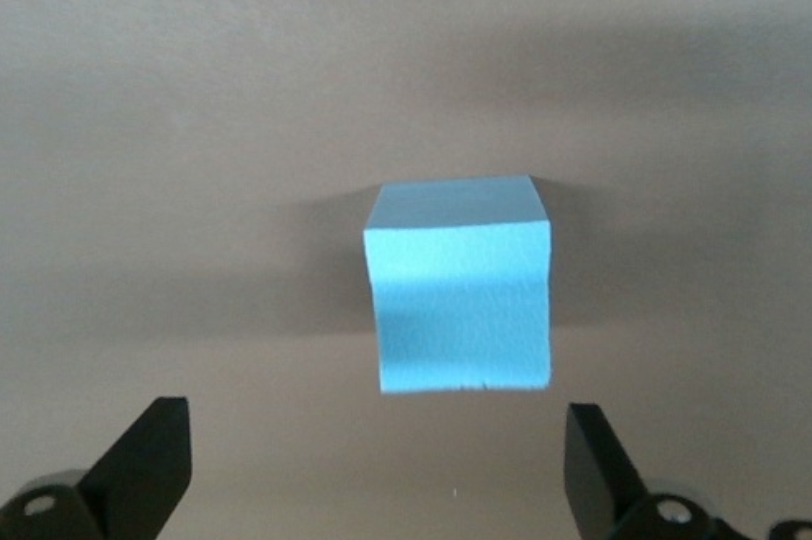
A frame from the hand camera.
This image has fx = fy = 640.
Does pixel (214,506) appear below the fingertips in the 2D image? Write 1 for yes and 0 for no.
1
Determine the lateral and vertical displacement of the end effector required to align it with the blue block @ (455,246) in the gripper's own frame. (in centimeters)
right 2.1 cm; up 4.6 cm
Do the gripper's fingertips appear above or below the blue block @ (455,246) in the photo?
below
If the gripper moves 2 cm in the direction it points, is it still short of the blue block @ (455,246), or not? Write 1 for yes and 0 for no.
1
